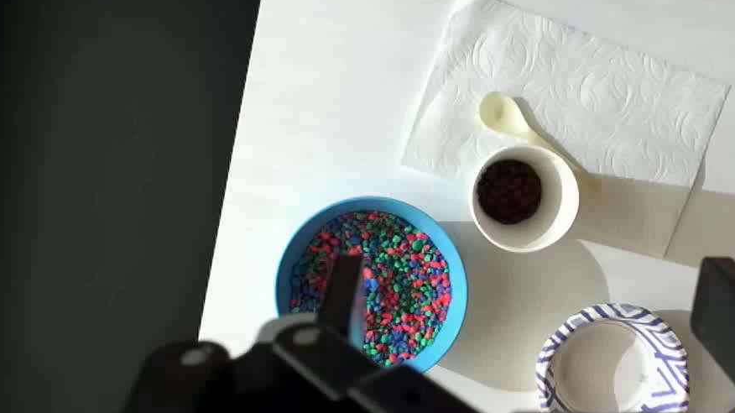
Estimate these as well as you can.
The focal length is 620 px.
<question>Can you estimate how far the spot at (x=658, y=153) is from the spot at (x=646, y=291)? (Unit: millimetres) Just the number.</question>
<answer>139</answer>
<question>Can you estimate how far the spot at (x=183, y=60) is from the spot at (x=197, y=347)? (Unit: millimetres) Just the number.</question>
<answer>899</answer>
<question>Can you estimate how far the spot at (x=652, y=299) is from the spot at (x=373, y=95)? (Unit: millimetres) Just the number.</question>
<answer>346</answer>
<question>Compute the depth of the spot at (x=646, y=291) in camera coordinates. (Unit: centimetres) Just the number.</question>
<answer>59.9</answer>
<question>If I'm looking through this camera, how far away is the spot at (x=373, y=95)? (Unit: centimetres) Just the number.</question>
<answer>61.1</answer>
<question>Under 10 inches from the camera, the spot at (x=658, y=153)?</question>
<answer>Nope.</answer>
